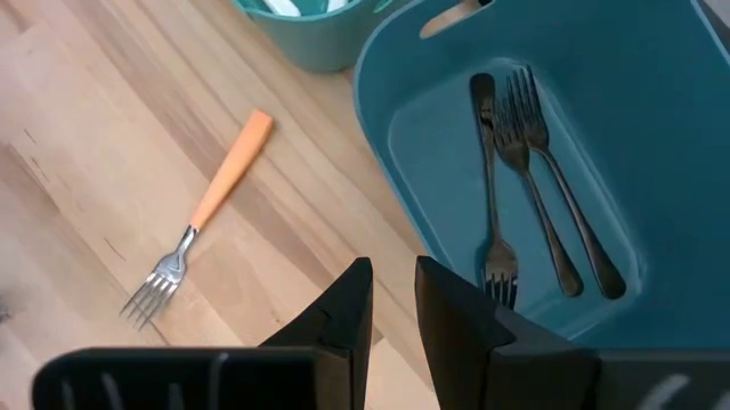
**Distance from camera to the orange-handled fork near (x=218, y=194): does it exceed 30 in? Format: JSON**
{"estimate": false}

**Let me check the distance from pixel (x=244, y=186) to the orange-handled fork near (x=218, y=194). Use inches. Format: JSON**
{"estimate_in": 0.9}

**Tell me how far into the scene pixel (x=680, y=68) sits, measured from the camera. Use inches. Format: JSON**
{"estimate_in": 8.4}

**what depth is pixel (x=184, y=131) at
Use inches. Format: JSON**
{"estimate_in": 12.2}

